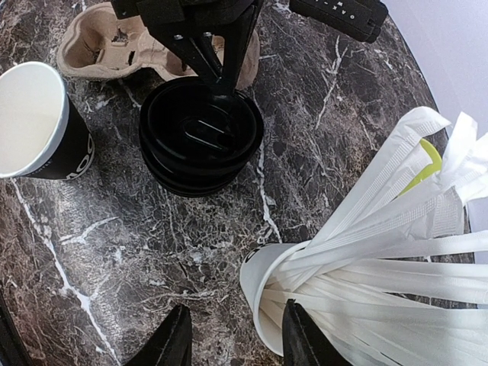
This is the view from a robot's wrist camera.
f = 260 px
**Would the marble be on the right or left hand side of a person looking over the camera's shoulder?**
Left.

**Relative to the gripper in the camera image, which side does the marble leave unoccupied, left or right?**
Right.

**If you swept your eyes up from the bottom edge of the picture, which of the lidless black cup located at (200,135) or the marble would you come to first?**
The marble.

